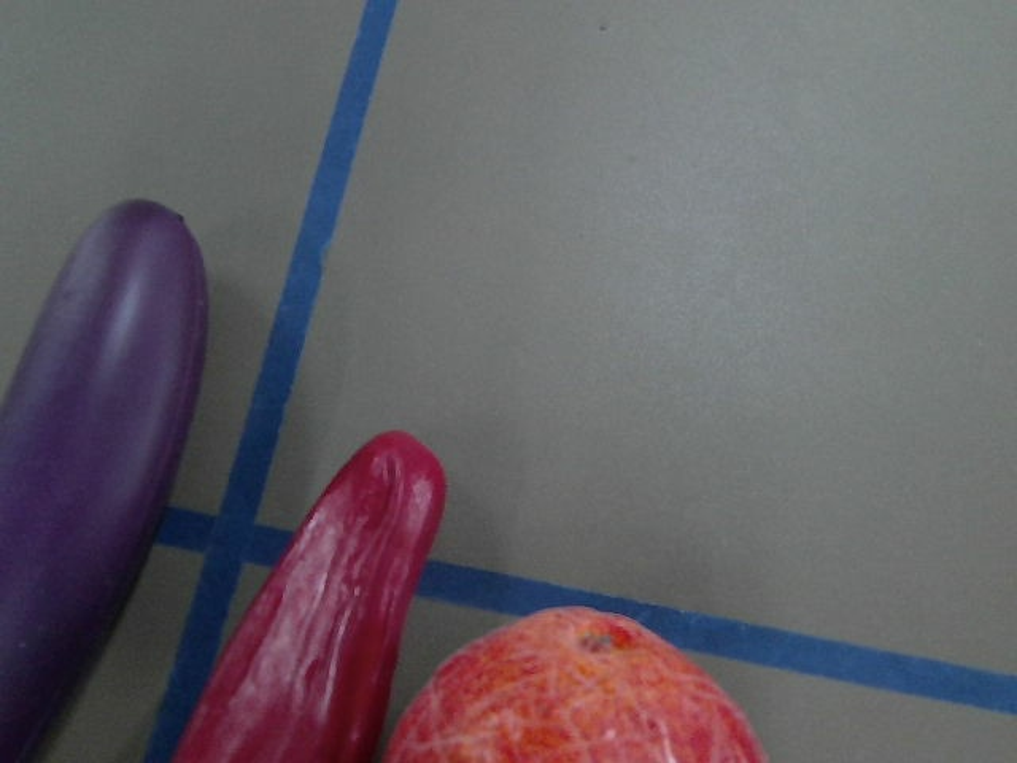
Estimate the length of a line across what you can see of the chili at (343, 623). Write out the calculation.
True span ≈ 3.5 cm
Opposite edges: (262, 585), (399, 649)
Apparent span = √((399 - 262)² + (649 - 585)²) = 151 px
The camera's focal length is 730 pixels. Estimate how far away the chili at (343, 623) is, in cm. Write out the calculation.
Depth = focal length · true span / apparent span = 730 · 3.5 / 151 = 16.9 cm
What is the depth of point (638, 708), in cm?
12.8
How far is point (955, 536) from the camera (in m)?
0.21
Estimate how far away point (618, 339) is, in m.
0.22
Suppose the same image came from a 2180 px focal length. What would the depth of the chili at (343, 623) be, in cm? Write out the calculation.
Depth = focal length · true span / apparent span = 2180 · 3.5 / 151 = 50.5 cm
